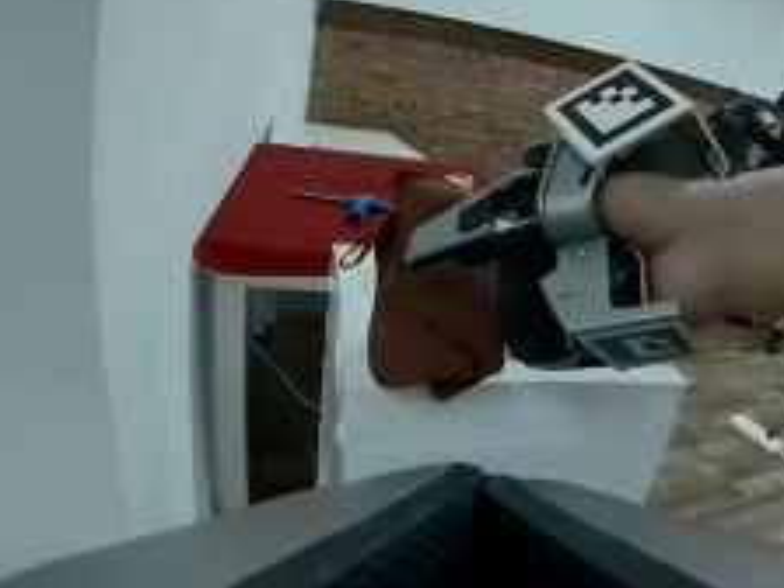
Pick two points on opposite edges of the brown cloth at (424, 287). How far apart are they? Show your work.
Real size ≈ 7.6 cm
Endpoints: (379, 287), (495, 287)
Size in pixels = 495 - 379 = 116 px
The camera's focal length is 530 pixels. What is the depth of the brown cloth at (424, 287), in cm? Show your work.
Depth = focal length · real size / size in pixels = 530 · 7.6 / 116 = 34.7 cm
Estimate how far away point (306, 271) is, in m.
0.808
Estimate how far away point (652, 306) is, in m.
0.247
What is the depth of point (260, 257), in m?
0.778
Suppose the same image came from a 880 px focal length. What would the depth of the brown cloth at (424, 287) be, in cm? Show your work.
Depth = focal length · real size / size in pixels = 880 · 7.6 / 116 = 57.7 cm
